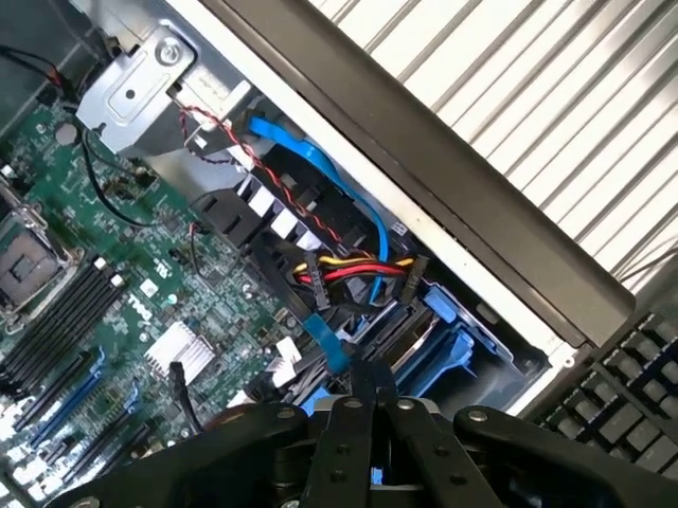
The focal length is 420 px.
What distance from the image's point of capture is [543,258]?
18.2 centimetres

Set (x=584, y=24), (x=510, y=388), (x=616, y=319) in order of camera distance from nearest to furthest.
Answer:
(x=616, y=319) → (x=510, y=388) → (x=584, y=24)

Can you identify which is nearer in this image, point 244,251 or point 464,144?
point 464,144

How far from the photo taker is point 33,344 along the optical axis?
365 mm

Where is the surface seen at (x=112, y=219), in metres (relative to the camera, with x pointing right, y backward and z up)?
(-0.199, -0.364, 0.034)

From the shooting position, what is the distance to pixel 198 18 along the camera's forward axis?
199 millimetres

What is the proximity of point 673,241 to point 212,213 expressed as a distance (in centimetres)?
37.2

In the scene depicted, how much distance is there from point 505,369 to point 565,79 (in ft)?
0.897

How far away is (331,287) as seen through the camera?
170mm

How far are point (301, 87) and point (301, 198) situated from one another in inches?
2.91

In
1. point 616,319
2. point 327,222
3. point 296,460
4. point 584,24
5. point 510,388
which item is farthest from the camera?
point 584,24

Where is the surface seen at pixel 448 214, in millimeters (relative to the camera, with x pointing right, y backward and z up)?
(49, -187, 20)

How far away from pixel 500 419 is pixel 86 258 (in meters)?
0.369

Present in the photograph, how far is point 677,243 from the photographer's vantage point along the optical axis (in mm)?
346

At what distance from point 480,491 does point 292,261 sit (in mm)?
136

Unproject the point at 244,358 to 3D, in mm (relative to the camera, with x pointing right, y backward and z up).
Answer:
(-80, -353, -85)

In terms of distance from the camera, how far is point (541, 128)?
35.8cm

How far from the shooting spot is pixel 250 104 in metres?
0.224

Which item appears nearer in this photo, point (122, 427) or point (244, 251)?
point (244, 251)

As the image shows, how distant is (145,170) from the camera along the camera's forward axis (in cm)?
35.3

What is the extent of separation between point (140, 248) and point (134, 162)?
0.075 m

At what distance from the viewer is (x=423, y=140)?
0.187 metres

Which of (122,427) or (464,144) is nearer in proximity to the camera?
(464,144)
